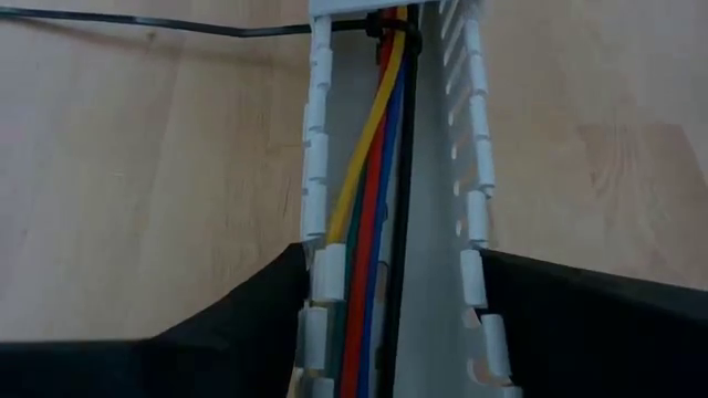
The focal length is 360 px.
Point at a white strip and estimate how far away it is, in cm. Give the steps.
Pixel: (470, 259)
Opposite edges: (469, 249), (476, 307)
Apparent size = √((476 − 469)² + (307 − 249)²) = 58 px
Real size ≈ 1.4 cm
Depth = focal length × real size / apparent size = 360 × 1.4 / 58 = 8.7 cm
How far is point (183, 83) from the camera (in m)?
0.146
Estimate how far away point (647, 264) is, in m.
0.120
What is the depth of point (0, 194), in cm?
12.9
